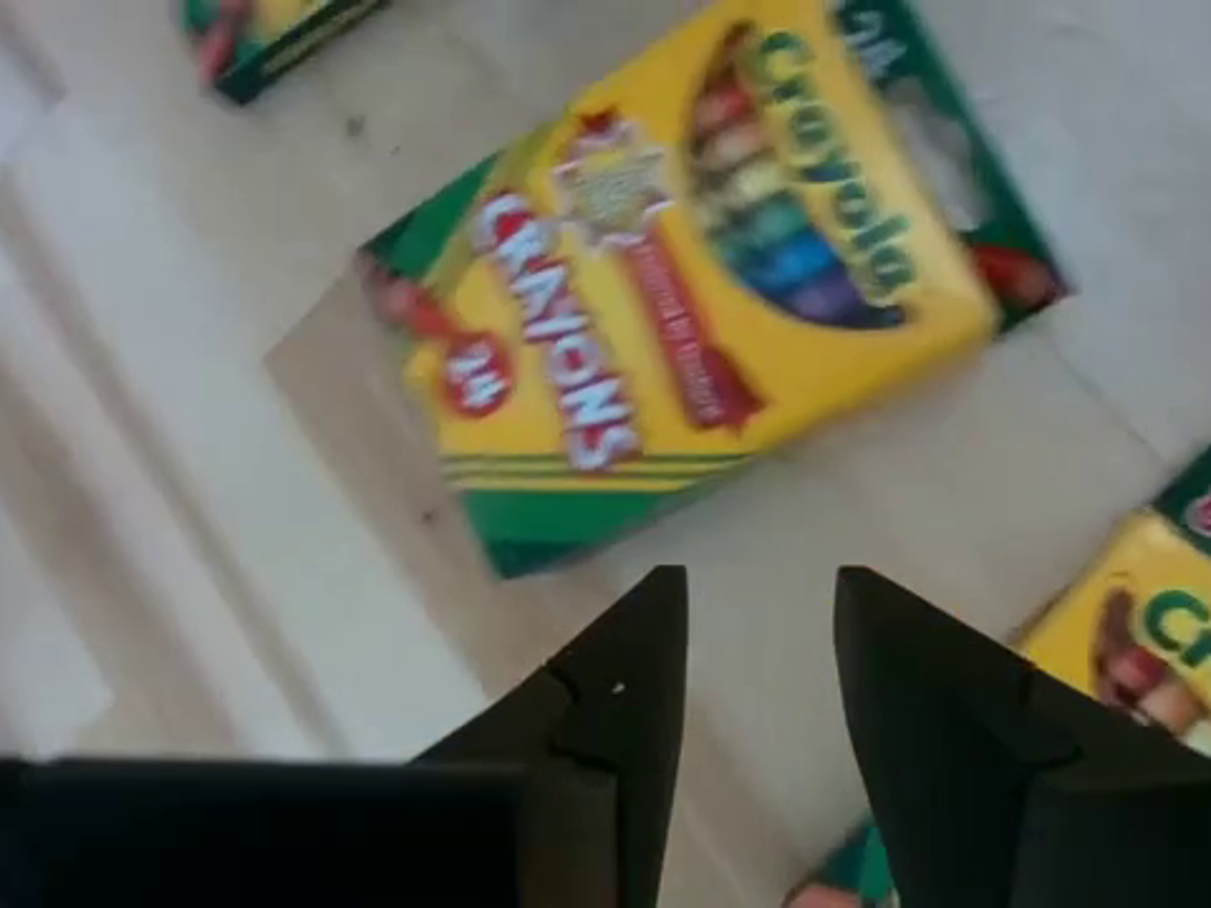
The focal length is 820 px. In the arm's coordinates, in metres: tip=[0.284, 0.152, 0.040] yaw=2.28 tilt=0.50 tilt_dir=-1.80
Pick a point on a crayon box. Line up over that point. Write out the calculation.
Crayon box: pixel (687, 273)
Spot straight below the gripper: (820, 562)
Offset right in the image: about -0.017 m
Offset up in the image: about 0.050 m
Image right, in the arm's axes = (cos(yaw), sin(yaw)) = (cos(2.28), sin(2.28)) = (-0.651, 0.759)
Image up, in the arm's axes = (-sin(yaw), cos(yaw)) = (-0.759, -0.651)
Move = offset right * image right + offset up * image up = -0.017 * (-0.651, 0.759) + 0.050 * (-0.759, -0.651) = (-0.027, -0.045) m
Goal = tip + move = (0.284, 0.152) + (-0.027, -0.045) = (0.257, 0.107) m
Distance to move = sqrt((-0.027)^2 + (-0.045)^2) = 0.052 m
Lined up before the move (within 0.02 m)? 0.052 >= 0.02, so no
